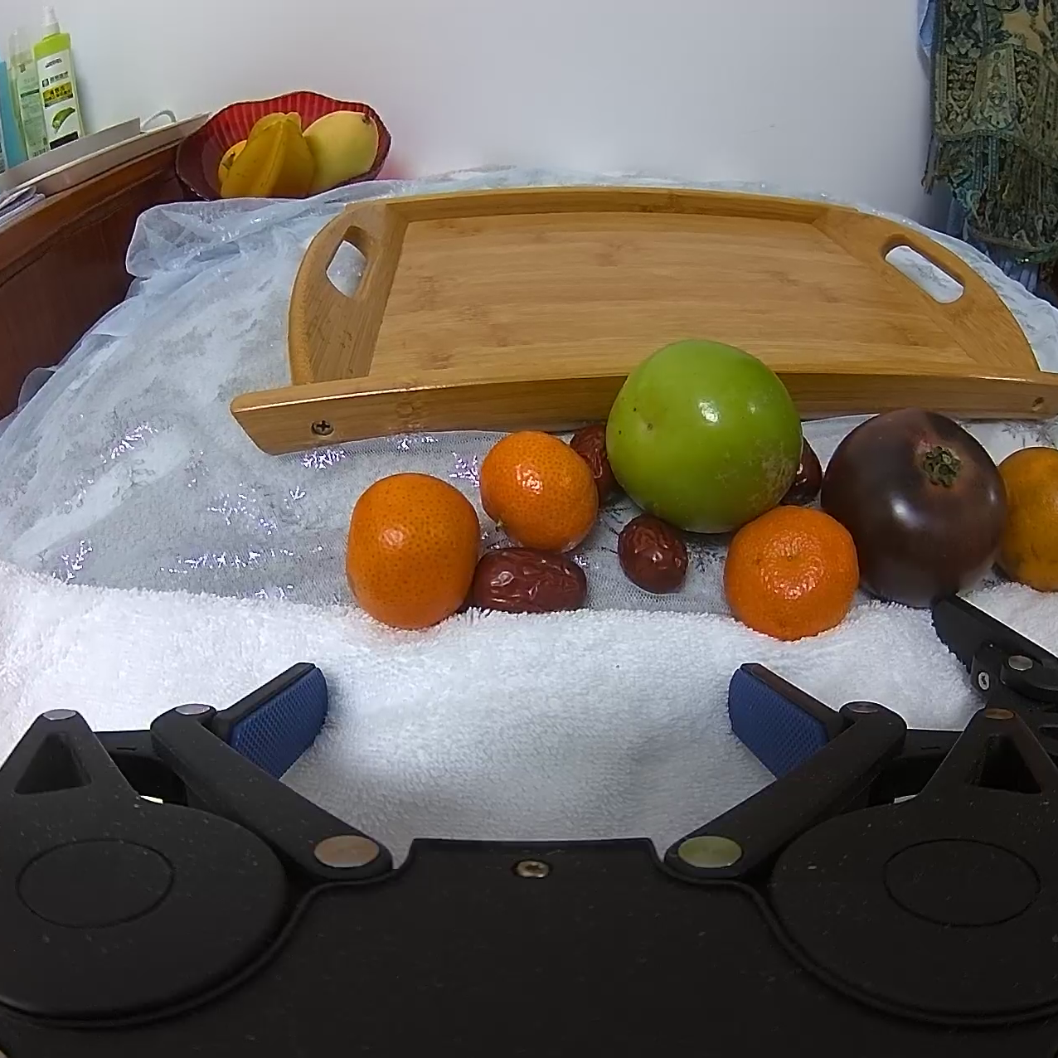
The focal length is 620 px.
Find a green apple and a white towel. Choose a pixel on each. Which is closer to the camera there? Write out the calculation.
Green apple: pixel (702, 420), depth ≈ 16.2 cm
White towel: pixel (587, 724), depth ≈ 13.9 cm
Comparison: 13.9 < 16.2
Answer: white towel
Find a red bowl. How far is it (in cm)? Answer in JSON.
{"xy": [201, 151], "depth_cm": 47.8}
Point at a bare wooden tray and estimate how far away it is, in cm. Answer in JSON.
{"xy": [495, 308], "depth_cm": 27.9}
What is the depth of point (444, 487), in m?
0.166
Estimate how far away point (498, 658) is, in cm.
15.1
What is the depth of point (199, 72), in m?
0.525
